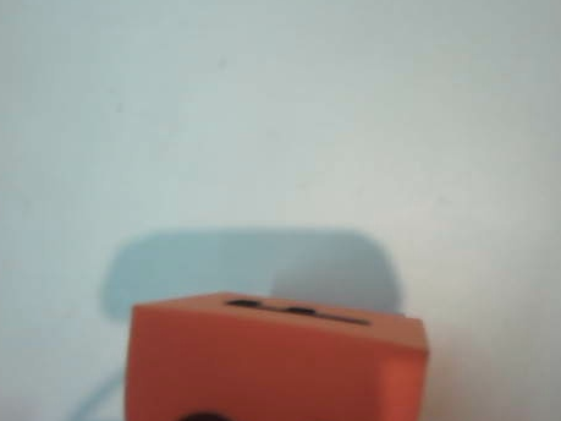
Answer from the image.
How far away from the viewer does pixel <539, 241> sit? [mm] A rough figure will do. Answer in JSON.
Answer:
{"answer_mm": 151}
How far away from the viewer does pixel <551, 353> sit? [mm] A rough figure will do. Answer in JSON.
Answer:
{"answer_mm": 148}
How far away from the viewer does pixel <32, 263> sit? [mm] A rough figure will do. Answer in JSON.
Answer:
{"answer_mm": 175}
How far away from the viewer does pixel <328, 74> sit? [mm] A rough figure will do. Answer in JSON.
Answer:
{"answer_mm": 166}
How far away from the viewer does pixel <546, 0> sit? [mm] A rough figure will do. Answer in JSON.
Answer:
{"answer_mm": 158}
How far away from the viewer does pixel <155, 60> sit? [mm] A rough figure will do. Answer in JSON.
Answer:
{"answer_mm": 176}
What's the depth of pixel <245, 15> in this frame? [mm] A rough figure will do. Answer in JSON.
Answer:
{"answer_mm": 172}
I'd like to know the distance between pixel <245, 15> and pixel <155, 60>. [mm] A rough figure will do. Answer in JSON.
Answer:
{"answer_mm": 31}
